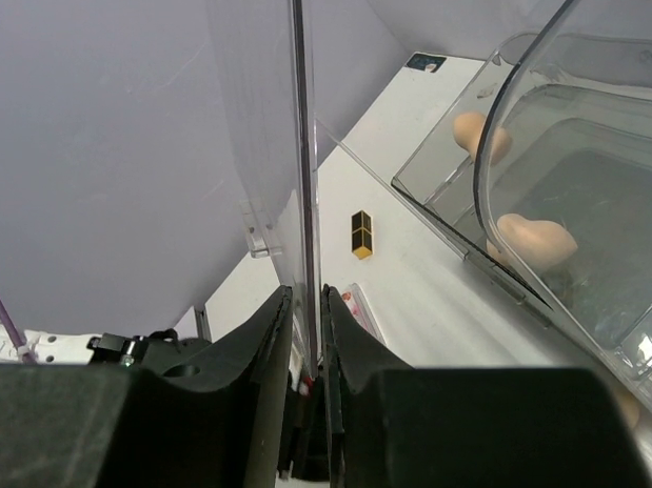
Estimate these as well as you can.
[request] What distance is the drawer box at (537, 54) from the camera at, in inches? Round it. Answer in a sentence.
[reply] Along the camera's viewing axis, the drawer box at (537, 54) is 5 inches out.
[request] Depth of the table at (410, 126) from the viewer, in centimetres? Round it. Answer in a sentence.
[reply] From the viewpoint of this photo, the table at (410, 126) is 71 centimetres away.
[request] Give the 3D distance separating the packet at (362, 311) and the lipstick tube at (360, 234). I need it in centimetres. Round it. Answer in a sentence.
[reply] A string stretched from the packet at (362, 311) to the lipstick tube at (360, 234) would measure 13 centimetres.
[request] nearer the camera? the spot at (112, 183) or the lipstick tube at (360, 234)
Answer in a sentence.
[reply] Measured from the camera, the closer of the spot at (112, 183) and the lipstick tube at (360, 234) is the lipstick tube at (360, 234).
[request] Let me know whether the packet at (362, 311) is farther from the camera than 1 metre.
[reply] no
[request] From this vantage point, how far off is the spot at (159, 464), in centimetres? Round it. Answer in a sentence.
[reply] The camera is separated from the spot at (159, 464) by 4 centimetres.
